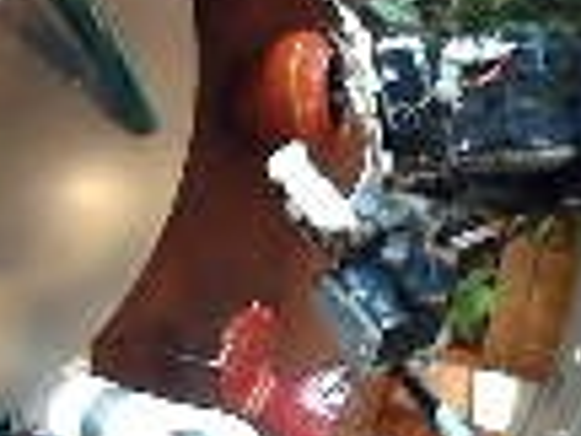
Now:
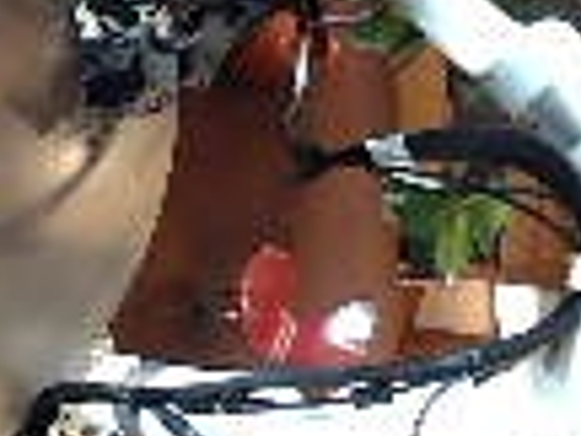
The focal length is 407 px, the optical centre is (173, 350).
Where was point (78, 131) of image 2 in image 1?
[87, 167]
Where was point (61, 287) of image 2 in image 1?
[53, 305]
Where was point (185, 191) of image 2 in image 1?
[183, 233]
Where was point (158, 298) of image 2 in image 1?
[143, 331]
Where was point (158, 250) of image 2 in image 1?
[150, 290]
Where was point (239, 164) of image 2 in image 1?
[240, 220]
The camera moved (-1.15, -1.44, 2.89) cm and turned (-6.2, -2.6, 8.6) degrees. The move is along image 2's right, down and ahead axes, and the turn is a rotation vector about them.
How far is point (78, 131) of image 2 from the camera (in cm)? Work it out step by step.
Match in image 1: (87, 167)
Lens distortion: too large to triangulate
Depth ≈ 39.4 cm
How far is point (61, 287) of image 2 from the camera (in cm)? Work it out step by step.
Match in image 1: (53, 305)
Lens distortion: small
Without the rotation = (53, 305) rotated by (6.2, 2.6, -8.6) degrees = (62, 278)
Shift in y = 278 − 287 = -9 px, too small to triangulate
Depth ≈ 41.6 cm
